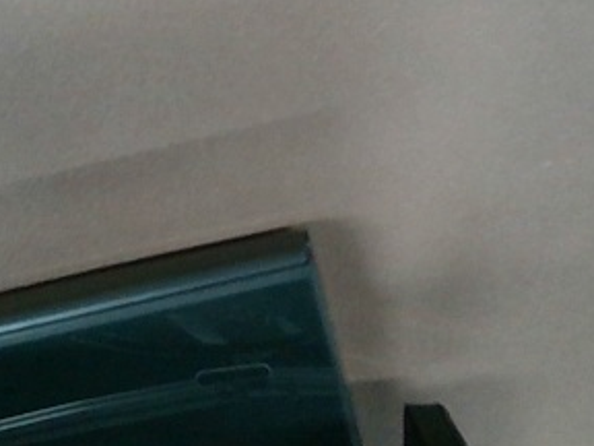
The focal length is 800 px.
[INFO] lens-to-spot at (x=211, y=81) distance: 138 mm
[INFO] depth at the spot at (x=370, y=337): 157 mm
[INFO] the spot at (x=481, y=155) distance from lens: 144 mm
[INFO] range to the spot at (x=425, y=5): 134 mm
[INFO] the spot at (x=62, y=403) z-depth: 137 mm
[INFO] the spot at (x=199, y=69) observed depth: 137 mm
